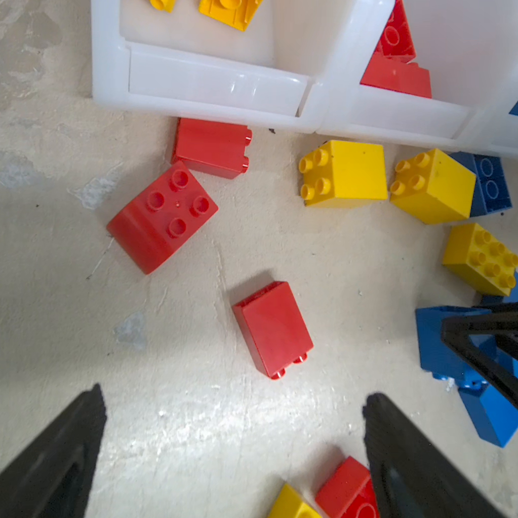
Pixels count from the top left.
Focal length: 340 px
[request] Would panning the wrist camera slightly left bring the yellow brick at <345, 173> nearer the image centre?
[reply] No.
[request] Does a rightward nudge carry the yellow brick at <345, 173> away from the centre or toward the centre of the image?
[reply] Away from the centre.
